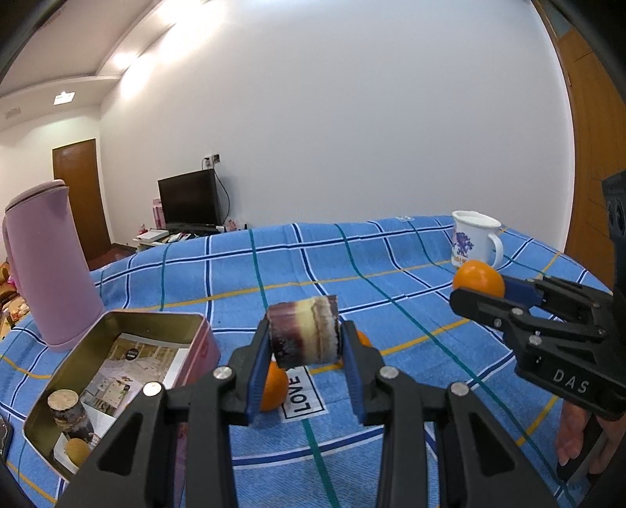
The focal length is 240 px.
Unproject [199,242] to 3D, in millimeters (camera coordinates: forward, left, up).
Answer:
(383, 185, 43)

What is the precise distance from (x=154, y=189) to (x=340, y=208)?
2.040 m

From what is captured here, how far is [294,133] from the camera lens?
1.329m

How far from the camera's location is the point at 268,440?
0.139m

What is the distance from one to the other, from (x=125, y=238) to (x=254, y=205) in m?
2.671

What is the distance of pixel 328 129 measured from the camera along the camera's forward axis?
1.240m

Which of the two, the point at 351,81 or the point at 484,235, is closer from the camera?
the point at 484,235

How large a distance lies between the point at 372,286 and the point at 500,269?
0.902 ft

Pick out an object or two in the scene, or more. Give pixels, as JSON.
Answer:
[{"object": "upright sugarcane stub", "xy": [69, 414]}]

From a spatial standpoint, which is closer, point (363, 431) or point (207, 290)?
point (363, 431)

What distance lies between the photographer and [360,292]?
1.055ft

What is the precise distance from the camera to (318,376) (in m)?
0.197

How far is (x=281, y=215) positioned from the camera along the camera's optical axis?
1.594 m

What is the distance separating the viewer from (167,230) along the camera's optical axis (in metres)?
1.968

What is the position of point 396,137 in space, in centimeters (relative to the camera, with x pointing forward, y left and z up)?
(110.6, -49.1, 71.5)

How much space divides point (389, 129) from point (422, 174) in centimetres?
31.3

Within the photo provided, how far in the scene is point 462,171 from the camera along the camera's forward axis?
1019 millimetres

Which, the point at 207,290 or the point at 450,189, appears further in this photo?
the point at 450,189
